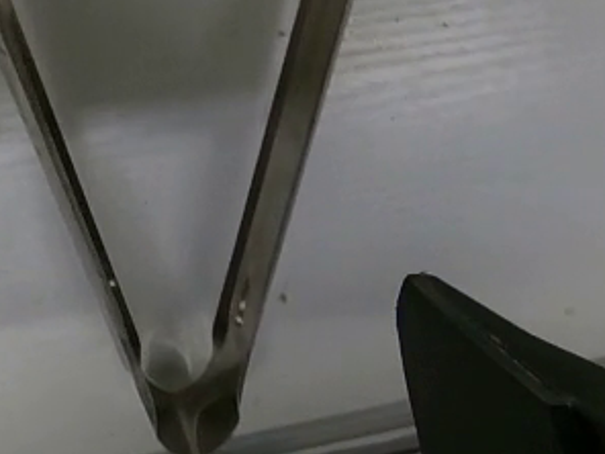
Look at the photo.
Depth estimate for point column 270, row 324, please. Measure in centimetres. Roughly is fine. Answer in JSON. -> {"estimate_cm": 21}
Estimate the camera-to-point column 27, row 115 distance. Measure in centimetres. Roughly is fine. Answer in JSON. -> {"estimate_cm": 16}
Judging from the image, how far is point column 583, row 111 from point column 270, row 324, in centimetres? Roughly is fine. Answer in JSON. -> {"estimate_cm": 9}
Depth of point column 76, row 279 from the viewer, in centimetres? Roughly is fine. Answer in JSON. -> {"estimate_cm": 19}
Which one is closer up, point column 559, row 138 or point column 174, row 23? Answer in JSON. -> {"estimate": "point column 174, row 23"}
